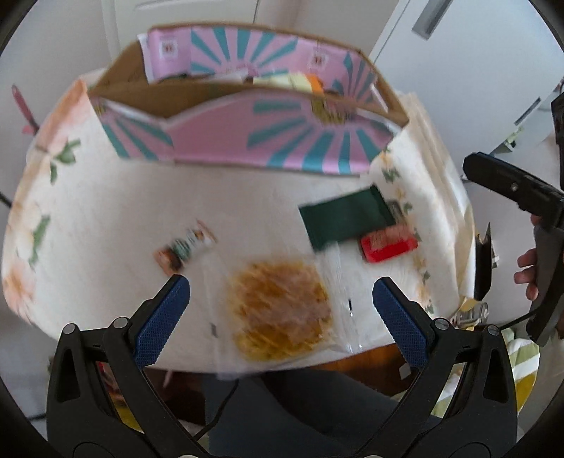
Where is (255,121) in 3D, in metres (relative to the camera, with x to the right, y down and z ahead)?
(-0.023, -0.081, 0.175)

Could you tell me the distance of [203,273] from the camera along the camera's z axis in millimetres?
178

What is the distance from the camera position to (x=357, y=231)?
210 millimetres

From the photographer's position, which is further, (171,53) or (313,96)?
(171,53)

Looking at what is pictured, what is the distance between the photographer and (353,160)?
237 mm

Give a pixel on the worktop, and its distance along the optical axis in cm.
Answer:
[106, 211], 17.5 cm

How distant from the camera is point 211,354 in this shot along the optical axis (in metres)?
0.15

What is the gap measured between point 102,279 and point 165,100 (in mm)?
174

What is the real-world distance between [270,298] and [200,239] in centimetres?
8.3

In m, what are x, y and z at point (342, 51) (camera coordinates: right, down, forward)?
(0.088, -0.239, 0.244)

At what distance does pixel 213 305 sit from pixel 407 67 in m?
0.51

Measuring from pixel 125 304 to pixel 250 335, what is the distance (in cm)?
11.9

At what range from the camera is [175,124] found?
0.15m

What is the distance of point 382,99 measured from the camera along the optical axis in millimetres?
210

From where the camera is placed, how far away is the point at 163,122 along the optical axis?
0.15 metres

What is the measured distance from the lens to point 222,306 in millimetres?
168

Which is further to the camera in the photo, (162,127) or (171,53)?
(171,53)

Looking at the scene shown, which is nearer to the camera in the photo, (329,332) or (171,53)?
(329,332)
